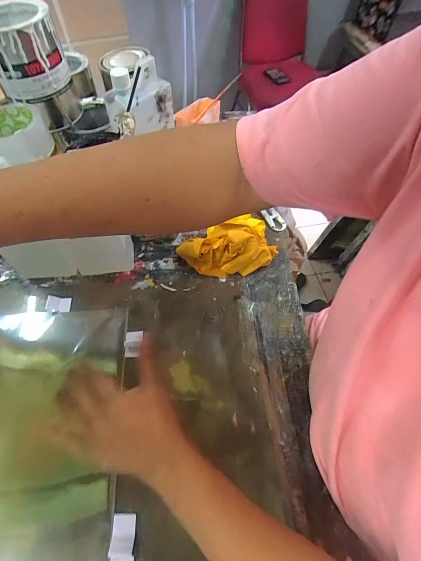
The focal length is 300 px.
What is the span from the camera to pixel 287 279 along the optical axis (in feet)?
1.73

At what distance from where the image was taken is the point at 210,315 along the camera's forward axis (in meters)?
0.49

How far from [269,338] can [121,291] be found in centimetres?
25.2

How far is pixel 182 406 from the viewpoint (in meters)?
0.57

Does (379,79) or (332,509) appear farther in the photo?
(332,509)

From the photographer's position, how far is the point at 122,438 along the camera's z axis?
0.29 meters

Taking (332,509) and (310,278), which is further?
(310,278)

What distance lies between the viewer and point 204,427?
1.821 ft

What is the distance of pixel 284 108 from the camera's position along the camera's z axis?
10.13 inches

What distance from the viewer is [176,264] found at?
21.14 inches

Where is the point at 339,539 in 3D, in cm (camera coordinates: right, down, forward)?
(14.2, 28.7, 34.6)

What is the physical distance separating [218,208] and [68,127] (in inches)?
14.56

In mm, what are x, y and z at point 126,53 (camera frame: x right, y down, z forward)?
(-173, -464, 607)

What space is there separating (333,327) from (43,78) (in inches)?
19.84

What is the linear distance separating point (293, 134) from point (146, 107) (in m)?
0.31

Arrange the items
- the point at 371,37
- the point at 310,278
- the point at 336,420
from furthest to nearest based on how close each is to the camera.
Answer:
the point at 371,37 > the point at 310,278 > the point at 336,420

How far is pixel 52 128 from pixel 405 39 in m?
0.47

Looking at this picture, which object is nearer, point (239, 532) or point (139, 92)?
point (239, 532)

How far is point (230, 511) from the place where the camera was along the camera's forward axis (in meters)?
0.29

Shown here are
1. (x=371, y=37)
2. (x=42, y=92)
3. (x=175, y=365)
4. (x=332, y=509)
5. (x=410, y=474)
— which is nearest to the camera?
(x=410, y=474)

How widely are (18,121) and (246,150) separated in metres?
0.39

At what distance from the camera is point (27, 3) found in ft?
1.25

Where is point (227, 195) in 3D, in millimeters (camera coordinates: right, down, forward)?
(14, -75, 267)
